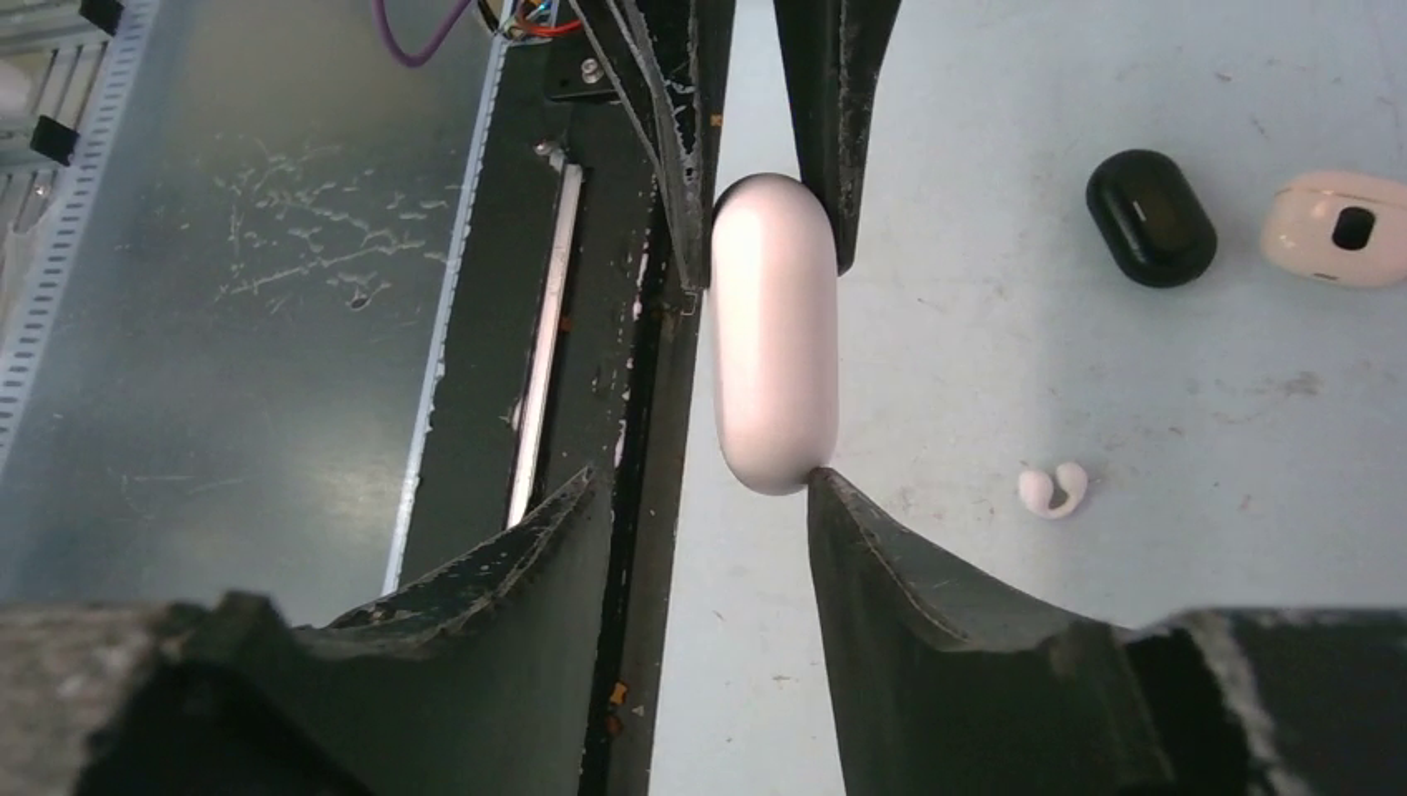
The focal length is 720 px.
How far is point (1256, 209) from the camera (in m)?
0.316
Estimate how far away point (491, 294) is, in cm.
41.4
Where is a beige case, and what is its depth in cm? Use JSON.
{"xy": [1321, 194], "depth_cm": 28.9}
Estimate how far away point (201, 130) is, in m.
0.527
